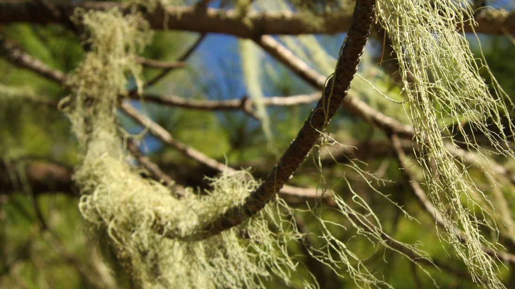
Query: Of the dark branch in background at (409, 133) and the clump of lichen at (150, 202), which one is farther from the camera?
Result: The dark branch in background
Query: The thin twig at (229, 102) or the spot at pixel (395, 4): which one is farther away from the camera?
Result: The thin twig at (229, 102)
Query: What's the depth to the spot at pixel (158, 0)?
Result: 37.1cm
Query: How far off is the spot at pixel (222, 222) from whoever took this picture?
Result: 25.5cm
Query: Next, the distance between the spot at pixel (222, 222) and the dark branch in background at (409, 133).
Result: 19.4cm
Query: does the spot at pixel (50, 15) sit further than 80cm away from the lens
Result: No
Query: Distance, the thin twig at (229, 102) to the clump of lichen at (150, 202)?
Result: 19.3cm
